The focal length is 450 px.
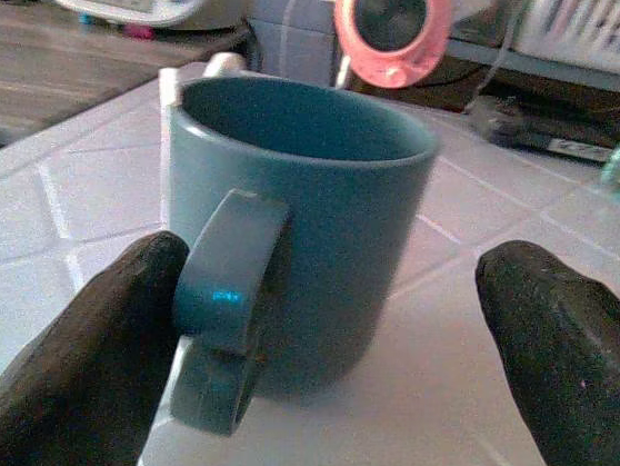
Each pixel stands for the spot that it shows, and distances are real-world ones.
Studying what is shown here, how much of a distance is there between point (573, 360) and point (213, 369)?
0.06 meters

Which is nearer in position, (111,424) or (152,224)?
(111,424)

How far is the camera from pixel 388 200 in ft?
0.37

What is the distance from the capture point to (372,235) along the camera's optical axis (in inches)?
4.57

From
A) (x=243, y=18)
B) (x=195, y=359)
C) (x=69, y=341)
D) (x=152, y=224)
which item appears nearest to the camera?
(x=69, y=341)

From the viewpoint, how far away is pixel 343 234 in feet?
0.36

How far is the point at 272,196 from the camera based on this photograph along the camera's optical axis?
10.1 centimetres

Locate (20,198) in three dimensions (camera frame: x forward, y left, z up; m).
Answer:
(0.239, 0.157, 0.019)

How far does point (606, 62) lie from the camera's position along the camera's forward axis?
52.4cm

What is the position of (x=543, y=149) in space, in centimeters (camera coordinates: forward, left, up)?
(44.7, -23.0, 8.2)

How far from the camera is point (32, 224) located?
22.3cm

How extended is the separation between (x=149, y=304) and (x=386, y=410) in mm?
107

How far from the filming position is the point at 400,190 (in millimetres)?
114

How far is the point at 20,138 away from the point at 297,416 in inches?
11.14

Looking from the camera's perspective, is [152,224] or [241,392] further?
[152,224]

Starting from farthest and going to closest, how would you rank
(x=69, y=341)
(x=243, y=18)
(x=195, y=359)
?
(x=243, y=18) → (x=195, y=359) → (x=69, y=341)

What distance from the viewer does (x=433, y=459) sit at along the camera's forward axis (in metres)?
0.14

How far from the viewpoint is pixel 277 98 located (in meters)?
0.16

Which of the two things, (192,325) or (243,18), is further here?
(243,18)

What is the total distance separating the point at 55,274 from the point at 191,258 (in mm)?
148

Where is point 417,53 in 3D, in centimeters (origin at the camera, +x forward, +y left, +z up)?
(49.4, -11.7, 19.6)

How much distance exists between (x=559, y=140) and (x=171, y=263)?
0.45m

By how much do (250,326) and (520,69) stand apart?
58.1 cm
